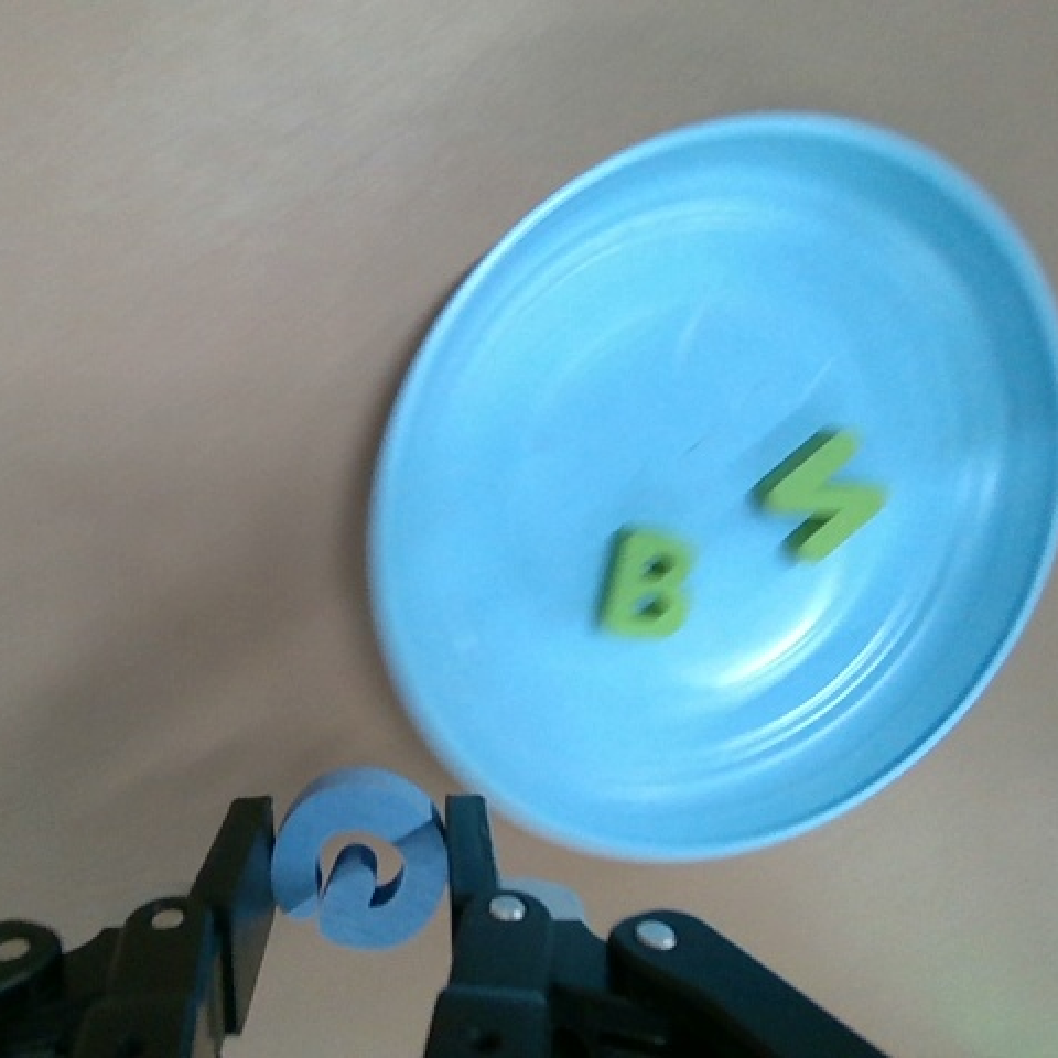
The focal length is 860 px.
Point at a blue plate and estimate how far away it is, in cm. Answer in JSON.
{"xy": [763, 287], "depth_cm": 23.0}
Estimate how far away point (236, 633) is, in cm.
22.9
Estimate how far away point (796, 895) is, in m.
0.292
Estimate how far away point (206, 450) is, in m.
0.216
